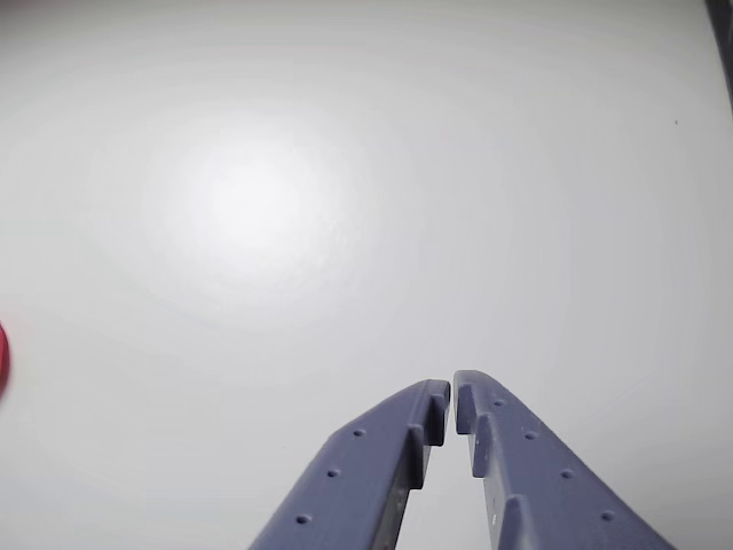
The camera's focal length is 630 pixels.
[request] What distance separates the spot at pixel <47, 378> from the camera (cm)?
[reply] The spot at pixel <47, 378> sits 29.2 cm from the camera.
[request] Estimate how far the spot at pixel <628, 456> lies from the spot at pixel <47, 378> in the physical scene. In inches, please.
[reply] distance from the spot at pixel <47, 378> to the spot at pixel <628, 456> is roughly 12.6 in
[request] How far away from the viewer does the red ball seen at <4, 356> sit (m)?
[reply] The range from the camera to the red ball seen at <4, 356> is 0.288 m.
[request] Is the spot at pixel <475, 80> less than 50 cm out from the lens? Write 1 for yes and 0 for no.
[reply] 1
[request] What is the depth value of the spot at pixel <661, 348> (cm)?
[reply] The distance from the camera to the spot at pixel <661, 348> is 30.7 cm.
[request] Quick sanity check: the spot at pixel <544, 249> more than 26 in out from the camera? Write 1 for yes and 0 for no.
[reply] 0
